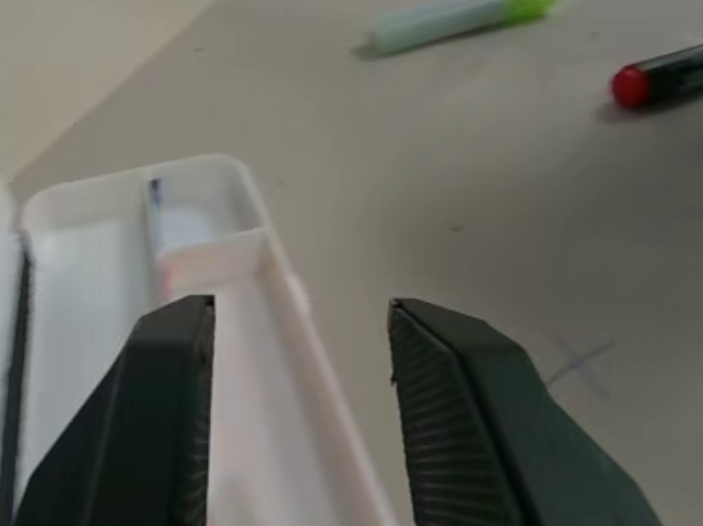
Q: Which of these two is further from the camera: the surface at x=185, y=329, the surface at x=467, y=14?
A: The surface at x=467, y=14.
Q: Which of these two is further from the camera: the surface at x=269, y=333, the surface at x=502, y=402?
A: The surface at x=269, y=333.
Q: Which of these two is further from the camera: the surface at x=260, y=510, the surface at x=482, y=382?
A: The surface at x=260, y=510.
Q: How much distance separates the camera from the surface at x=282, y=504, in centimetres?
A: About 18.0 cm.
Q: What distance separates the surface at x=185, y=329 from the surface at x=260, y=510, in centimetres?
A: About 11.2 cm.
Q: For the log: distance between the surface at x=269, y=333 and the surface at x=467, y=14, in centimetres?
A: About 27.2 cm.
